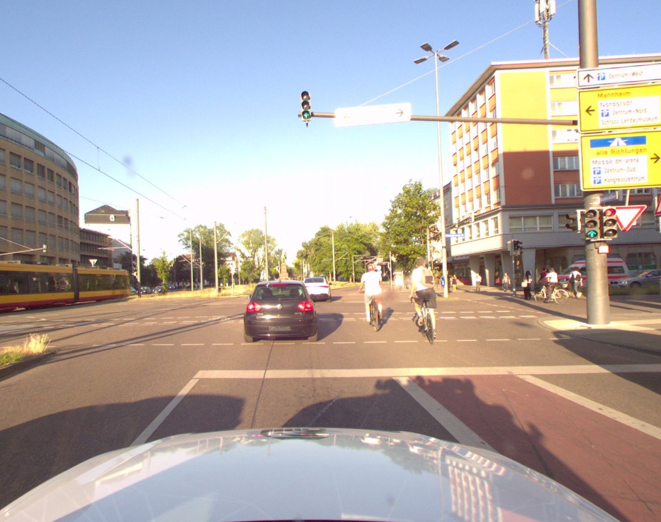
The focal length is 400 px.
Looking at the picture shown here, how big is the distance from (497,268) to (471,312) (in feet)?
152

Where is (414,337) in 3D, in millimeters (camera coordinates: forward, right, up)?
(9997, 1980, -1835)

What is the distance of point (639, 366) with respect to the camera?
7.01m

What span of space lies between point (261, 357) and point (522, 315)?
10.7 meters

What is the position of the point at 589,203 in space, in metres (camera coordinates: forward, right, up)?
(43.23, 25.25, 5.52)

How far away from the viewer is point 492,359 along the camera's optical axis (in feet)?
24.5

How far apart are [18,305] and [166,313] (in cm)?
1578

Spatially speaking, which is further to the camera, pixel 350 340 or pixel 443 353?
pixel 350 340

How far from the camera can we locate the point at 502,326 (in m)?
12.0

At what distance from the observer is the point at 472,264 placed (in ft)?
182

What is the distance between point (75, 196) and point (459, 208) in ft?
230

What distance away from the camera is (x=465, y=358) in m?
7.56

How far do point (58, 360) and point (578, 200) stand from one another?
4809 cm

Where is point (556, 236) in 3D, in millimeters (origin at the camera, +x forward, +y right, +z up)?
(43265, 22278, 2280)

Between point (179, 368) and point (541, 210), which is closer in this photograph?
point (179, 368)

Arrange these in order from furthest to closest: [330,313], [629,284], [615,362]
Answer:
1. [629,284]
2. [330,313]
3. [615,362]

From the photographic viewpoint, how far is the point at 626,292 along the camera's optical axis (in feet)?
77.6

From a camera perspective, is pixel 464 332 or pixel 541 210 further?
pixel 541 210

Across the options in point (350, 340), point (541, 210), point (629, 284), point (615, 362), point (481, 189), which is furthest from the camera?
point (481, 189)

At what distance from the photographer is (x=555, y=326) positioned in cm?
1175

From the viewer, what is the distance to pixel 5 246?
50390 millimetres

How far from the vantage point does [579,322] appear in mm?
12207

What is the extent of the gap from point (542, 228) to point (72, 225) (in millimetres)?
73903
